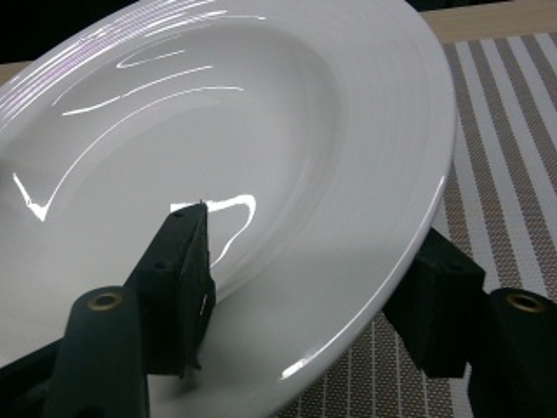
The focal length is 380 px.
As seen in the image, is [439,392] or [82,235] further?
[439,392]

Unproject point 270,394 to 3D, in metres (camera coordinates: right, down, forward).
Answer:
(-0.001, 0.032, 0.066)

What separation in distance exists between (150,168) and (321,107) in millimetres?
84

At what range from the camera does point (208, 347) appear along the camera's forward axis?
0.075 m

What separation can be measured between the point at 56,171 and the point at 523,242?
0.875 ft

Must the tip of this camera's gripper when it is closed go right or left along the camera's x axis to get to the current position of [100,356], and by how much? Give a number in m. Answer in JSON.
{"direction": "left", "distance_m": 0.028}

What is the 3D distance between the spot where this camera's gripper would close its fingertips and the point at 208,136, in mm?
70

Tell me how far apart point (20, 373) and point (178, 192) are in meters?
0.096

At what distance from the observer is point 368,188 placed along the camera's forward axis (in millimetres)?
82

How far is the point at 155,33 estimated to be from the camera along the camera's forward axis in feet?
0.594

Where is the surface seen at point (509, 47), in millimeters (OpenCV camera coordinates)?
(218, -153, 369)

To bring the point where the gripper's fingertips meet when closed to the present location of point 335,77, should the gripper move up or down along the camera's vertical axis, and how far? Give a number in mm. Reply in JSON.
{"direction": "up", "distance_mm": 44}

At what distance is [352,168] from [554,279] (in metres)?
0.203

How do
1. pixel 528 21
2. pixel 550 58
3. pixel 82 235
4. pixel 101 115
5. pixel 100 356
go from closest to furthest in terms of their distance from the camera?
pixel 100 356
pixel 82 235
pixel 101 115
pixel 550 58
pixel 528 21

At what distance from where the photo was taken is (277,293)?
7.7 centimetres

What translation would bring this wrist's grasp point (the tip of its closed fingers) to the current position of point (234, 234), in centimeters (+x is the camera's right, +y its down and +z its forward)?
(-1.6, 0.1, 0.6)

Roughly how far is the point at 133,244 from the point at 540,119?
31.8 centimetres

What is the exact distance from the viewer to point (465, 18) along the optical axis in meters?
0.415

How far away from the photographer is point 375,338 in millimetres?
219

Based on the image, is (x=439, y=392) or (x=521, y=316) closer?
(x=521, y=316)

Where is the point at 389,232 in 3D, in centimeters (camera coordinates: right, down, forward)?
(2.1, 0.5, 7.5)

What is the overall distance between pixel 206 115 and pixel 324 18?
6.4 cm

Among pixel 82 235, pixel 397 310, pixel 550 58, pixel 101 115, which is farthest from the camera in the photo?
pixel 550 58

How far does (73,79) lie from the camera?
18.3cm

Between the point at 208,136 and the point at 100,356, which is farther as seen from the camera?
the point at 208,136

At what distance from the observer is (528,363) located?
55 millimetres

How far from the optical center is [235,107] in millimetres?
164
